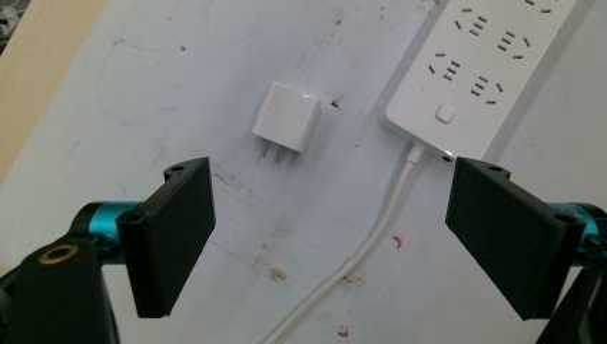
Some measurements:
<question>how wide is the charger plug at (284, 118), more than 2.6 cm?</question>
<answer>yes</answer>
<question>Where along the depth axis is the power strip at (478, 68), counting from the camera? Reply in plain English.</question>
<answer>That's 24.8 cm.</answer>
